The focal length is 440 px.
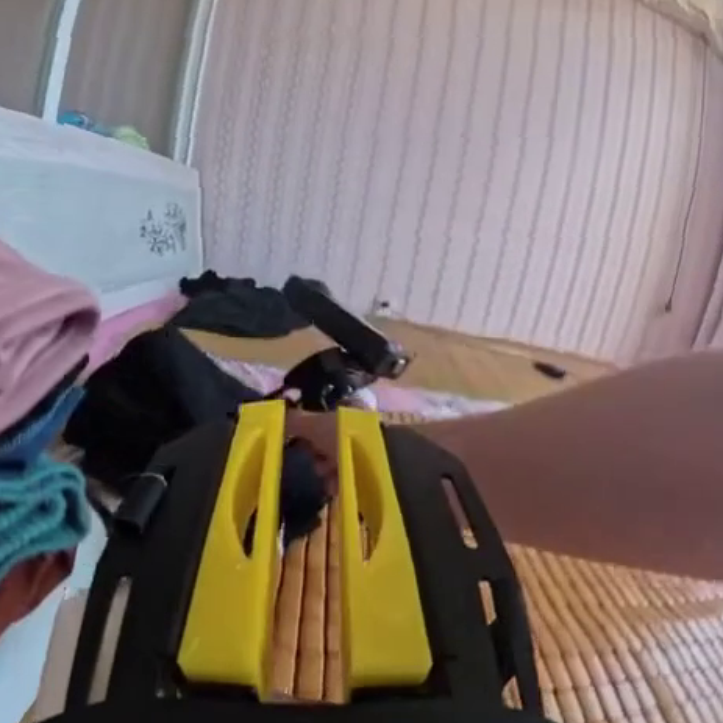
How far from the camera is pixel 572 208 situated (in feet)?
6.469

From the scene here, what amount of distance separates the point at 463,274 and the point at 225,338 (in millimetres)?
1221

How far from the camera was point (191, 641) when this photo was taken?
0.187 feet

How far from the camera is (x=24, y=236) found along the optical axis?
81.9 centimetres

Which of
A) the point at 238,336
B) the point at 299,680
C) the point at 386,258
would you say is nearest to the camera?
the point at 299,680

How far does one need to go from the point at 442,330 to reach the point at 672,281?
4.575 ft

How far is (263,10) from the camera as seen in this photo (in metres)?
1.582

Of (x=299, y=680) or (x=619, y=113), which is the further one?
(x=619, y=113)

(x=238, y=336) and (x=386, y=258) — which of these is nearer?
(x=238, y=336)

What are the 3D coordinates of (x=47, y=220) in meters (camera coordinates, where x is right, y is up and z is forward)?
(-0.769, 0.368, 0.892)

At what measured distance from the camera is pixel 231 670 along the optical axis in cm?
5.4

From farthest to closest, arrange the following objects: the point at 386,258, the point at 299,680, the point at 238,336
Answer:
1. the point at 386,258
2. the point at 238,336
3. the point at 299,680

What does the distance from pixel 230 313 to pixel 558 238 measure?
5.217 feet

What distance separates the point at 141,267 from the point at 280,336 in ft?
1.806

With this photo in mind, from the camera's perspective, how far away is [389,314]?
2.126 meters

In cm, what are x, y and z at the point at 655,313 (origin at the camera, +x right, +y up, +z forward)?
(163.7, 29.4, 215.5)

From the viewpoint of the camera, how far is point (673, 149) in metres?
1.848

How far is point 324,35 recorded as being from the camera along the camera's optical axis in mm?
1644

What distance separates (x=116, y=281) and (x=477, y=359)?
129.5 centimetres

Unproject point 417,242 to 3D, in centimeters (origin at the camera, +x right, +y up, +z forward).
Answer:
(26.6, 55.4, 202.1)

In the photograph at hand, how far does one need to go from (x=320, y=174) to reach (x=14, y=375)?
6.143 ft

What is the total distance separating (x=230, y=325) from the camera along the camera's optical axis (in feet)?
4.606
